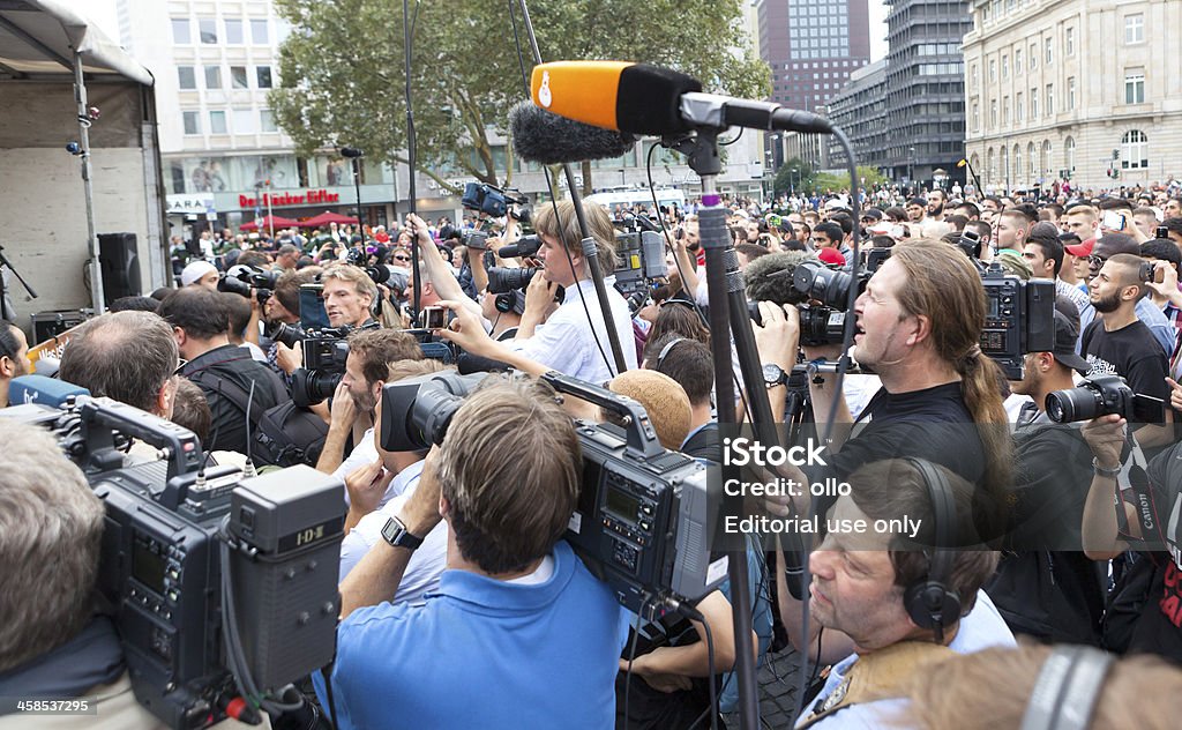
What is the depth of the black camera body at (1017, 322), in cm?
279.9
